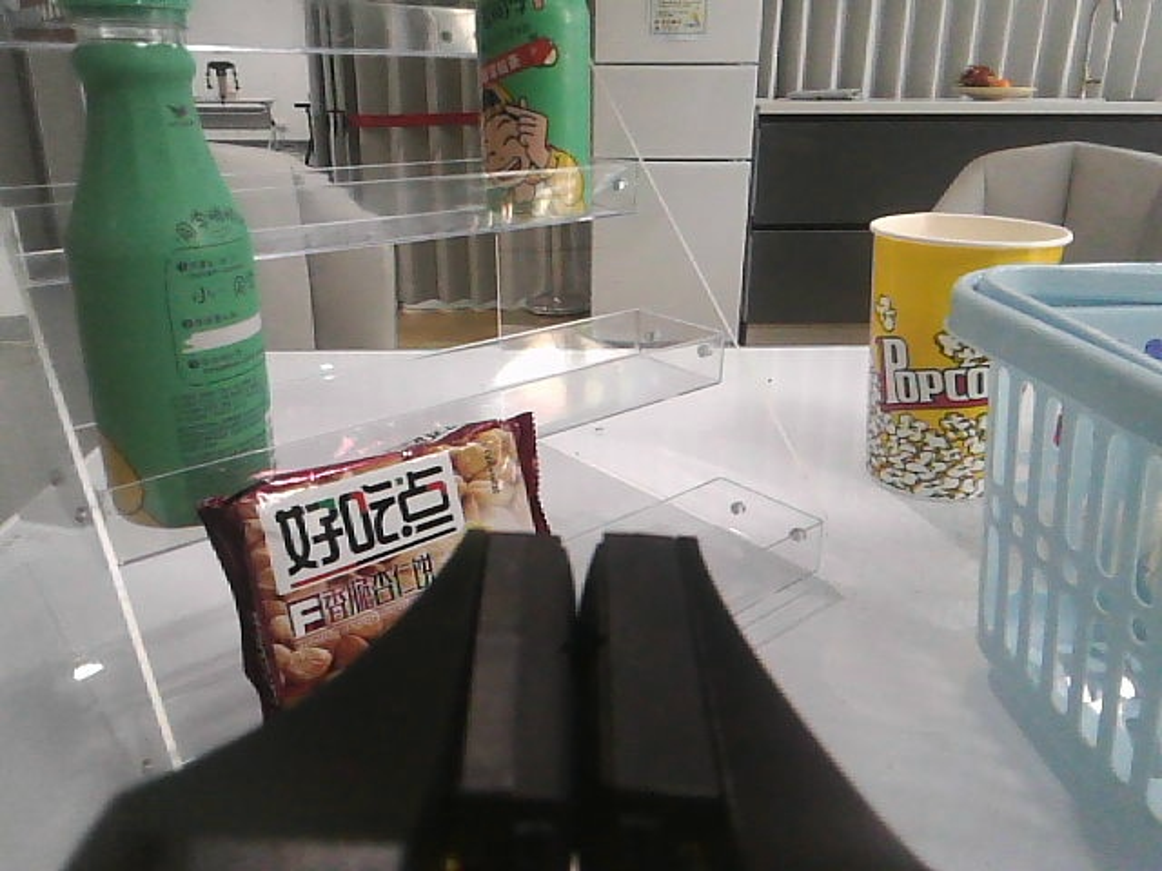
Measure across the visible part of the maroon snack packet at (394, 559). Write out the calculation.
Actual size ≈ 13.2 cm
Edges: (237, 605), (544, 516)
Apparent size = √((544 - 237)² + (605 - 516)²) = 320 px
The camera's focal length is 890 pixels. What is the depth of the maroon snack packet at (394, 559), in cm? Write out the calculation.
Distance from the camera = focal length · actual size / apparent size = 890 · 13.2 / 320 = 36.7 cm
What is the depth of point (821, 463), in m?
0.662
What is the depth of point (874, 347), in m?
0.605
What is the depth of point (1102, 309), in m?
0.414
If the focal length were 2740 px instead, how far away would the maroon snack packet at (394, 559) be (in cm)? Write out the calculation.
Distance from the camera = focal length · actual size / apparent size = 2740 · 13.2 / 320 = 113.0 cm
